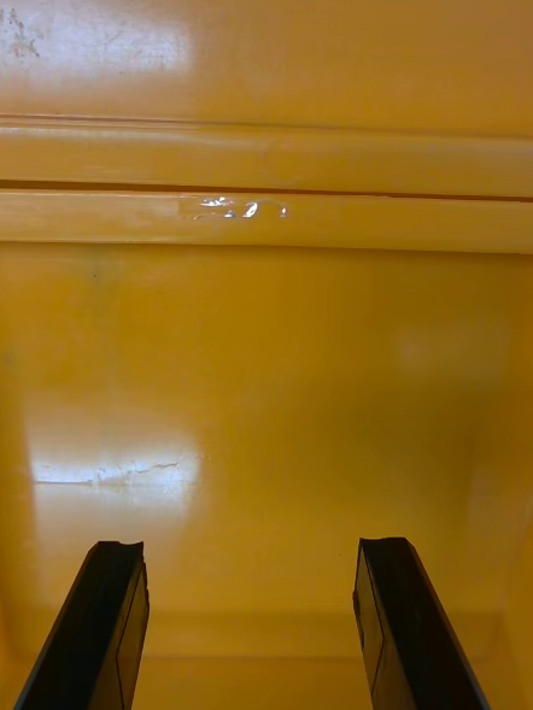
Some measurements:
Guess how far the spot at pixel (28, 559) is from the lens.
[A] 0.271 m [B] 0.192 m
A
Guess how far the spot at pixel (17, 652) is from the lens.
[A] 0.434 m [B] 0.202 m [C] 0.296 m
C
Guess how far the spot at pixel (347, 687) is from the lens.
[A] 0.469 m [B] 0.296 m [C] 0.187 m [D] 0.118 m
B
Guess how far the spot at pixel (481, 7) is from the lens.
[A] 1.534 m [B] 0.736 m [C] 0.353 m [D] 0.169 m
D
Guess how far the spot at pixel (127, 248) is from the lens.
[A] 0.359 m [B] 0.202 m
B
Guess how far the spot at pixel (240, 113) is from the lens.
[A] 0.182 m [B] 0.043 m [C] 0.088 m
A
